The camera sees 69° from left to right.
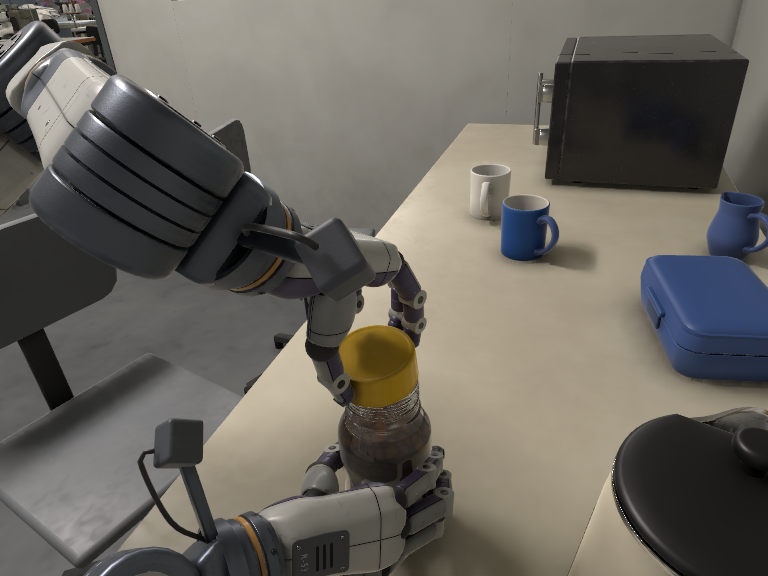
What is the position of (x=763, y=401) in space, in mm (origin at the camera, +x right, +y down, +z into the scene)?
(433, 129, 632)

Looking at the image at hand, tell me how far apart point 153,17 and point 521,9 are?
176.2cm

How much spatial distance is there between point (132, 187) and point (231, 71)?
2.764 meters

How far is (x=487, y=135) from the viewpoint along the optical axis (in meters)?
1.701

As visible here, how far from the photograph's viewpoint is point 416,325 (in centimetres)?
43.0

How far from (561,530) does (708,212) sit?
85.9cm

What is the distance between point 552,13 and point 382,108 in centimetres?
81.1

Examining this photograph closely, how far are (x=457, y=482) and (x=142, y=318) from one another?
208.7 cm

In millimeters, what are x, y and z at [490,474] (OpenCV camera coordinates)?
(108, 189, 561)

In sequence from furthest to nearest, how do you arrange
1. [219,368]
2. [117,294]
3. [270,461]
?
[117,294] > [219,368] > [270,461]

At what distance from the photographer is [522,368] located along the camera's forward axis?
707mm

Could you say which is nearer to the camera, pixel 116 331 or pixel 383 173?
pixel 116 331

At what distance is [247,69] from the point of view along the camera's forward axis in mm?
2682

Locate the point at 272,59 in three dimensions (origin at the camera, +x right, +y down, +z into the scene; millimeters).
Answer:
(-526, -1079, 2617)

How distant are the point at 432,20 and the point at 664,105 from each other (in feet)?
4.726

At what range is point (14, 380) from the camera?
78.85 inches

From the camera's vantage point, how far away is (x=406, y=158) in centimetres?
264.1

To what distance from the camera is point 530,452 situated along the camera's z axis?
584 mm

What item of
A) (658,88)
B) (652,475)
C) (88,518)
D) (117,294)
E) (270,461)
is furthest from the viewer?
(117,294)

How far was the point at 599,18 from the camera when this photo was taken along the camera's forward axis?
6.950 ft

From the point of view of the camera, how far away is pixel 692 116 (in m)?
1.127

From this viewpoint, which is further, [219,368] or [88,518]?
[219,368]

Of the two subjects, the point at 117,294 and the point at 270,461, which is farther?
the point at 117,294
